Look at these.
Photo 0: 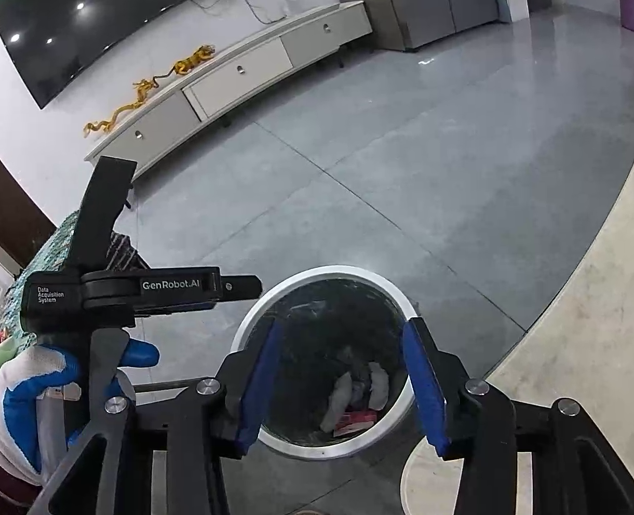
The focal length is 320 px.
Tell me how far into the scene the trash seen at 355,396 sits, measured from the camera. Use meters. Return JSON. {"result_m": 0.504}
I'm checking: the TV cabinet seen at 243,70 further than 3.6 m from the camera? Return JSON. {"result": false}
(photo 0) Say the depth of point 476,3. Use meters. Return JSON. {"result_m": 1.394}
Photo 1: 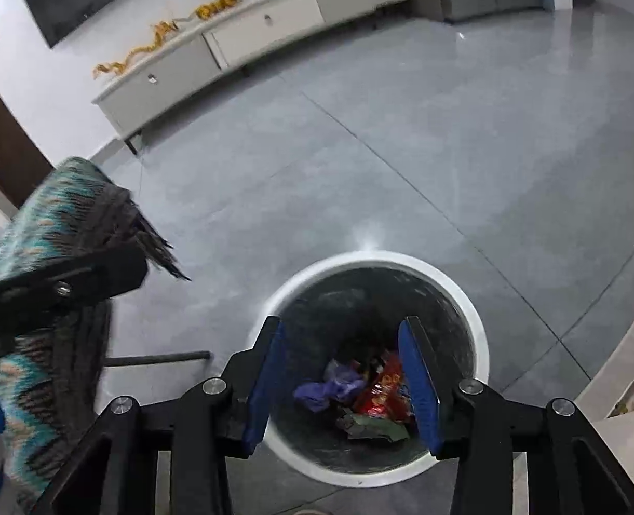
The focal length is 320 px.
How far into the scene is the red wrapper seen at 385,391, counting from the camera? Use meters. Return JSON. {"result_m": 0.379}
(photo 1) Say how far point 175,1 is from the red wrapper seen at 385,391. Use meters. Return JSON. {"result_m": 1.897}
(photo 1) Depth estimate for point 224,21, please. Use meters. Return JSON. {"result_m": 1.172}
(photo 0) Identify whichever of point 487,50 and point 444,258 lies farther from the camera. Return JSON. {"result": "point 487,50"}
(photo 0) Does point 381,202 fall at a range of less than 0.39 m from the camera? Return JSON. {"result": false}
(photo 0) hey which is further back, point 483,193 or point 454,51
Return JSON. {"result": "point 454,51"}
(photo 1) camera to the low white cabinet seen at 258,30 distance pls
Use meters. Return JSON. {"result_m": 1.269}
